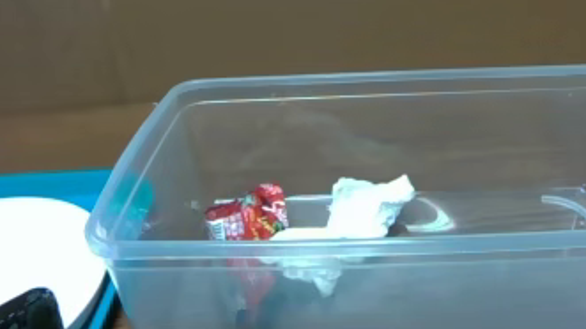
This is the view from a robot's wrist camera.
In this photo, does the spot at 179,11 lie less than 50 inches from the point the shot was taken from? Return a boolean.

True

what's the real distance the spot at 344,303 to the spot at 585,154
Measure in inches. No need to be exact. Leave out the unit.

9

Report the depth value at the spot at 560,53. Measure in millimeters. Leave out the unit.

585

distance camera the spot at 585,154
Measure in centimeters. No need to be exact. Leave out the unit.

40

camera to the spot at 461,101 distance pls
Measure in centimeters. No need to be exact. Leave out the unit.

39

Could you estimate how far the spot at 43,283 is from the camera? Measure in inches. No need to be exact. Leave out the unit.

15

